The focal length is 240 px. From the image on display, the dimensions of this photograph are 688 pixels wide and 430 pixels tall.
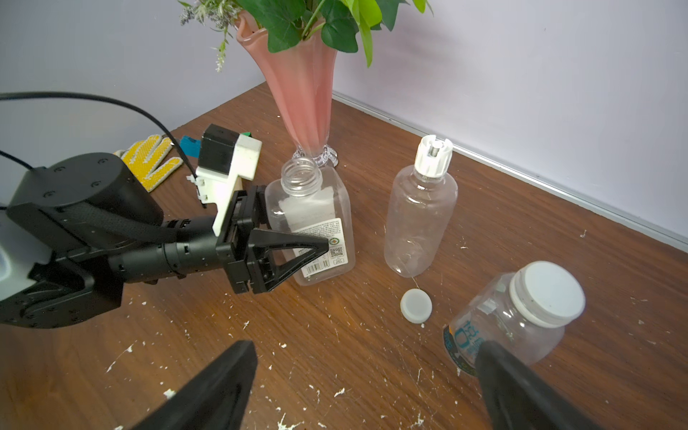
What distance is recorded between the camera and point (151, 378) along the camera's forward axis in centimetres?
28.1

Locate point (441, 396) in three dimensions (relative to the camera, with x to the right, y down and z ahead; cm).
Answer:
(9.6, 18.9, 27.1)

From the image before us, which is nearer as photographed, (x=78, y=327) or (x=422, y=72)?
(x=78, y=327)

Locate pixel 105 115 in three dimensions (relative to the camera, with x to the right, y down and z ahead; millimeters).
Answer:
(-522, -197, 501)

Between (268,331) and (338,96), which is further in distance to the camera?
(338,96)

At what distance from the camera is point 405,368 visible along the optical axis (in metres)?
0.288

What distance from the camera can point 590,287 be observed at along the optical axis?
346 millimetres

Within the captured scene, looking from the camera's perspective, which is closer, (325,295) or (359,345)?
(359,345)

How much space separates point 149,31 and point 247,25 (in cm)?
38.6

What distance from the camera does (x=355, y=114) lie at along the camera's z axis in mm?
612

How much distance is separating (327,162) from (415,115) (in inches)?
8.96

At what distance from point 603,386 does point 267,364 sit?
39.0 cm

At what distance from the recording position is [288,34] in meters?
0.250

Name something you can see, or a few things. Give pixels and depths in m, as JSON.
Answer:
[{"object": "open-necked square bottle", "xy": [313, 208], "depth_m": 0.254}, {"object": "loose cap", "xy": [416, 304], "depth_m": 0.327}, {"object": "slim capped bottle", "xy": [421, 215], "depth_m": 0.263}, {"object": "vase", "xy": [301, 97], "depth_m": 0.350}]

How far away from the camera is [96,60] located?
0.460 m

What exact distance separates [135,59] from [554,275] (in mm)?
765

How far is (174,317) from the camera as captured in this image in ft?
1.053

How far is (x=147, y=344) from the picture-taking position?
11.88 inches
